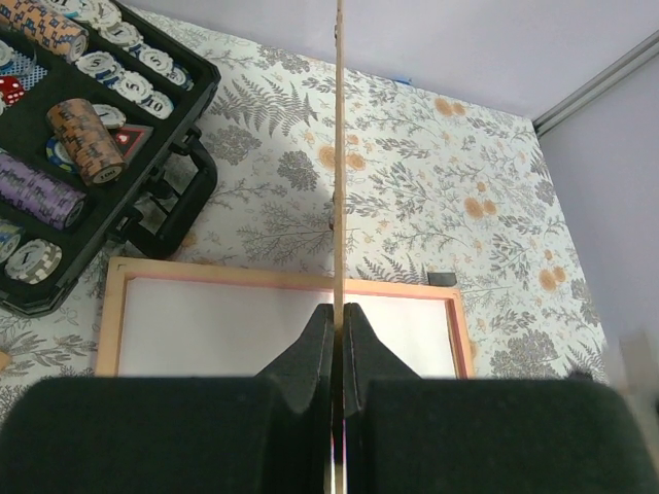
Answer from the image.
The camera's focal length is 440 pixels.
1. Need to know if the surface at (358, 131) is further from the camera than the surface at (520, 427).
yes
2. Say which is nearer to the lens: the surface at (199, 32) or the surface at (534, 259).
the surface at (199, 32)
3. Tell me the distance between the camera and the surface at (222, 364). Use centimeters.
~45.3 centimeters
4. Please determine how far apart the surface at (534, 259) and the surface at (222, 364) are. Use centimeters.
~55.6 centimeters
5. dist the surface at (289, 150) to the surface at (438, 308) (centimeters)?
~29.3 centimeters
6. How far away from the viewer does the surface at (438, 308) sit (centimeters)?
~60.1 centimeters
